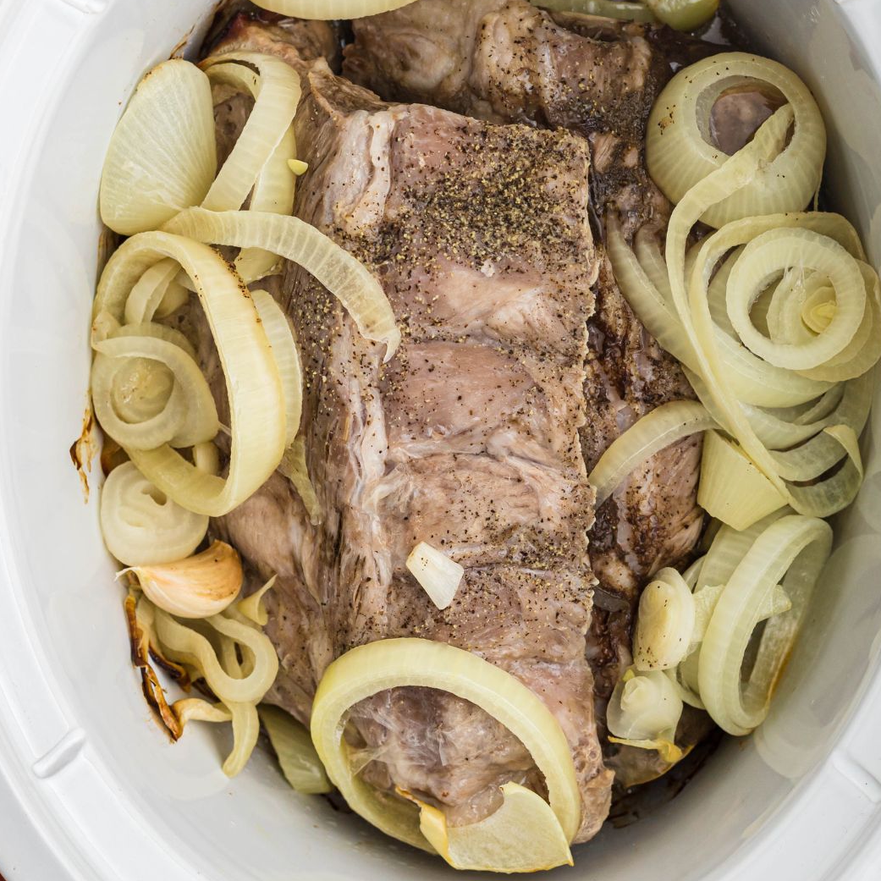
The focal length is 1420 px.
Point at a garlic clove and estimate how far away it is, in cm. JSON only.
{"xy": [195, 583], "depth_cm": 34.3}
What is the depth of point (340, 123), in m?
0.341
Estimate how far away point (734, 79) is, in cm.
36.0
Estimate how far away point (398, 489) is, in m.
0.331
